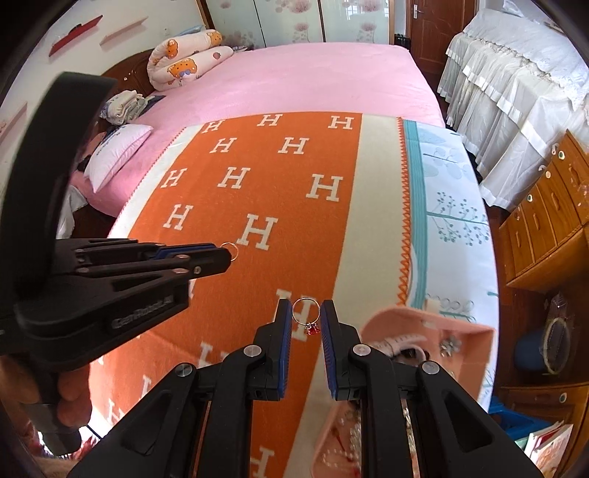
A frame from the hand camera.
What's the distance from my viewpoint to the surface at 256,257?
around 26.9 cm
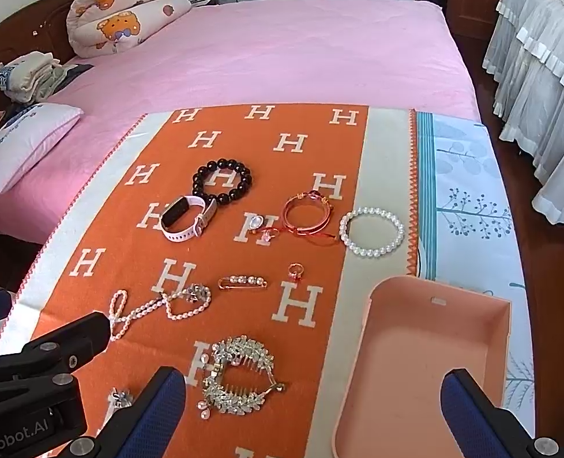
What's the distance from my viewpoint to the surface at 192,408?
around 29.4 cm
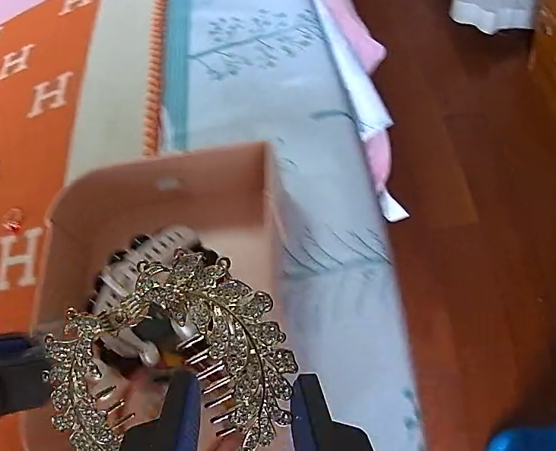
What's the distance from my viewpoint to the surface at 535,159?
around 102.9 cm
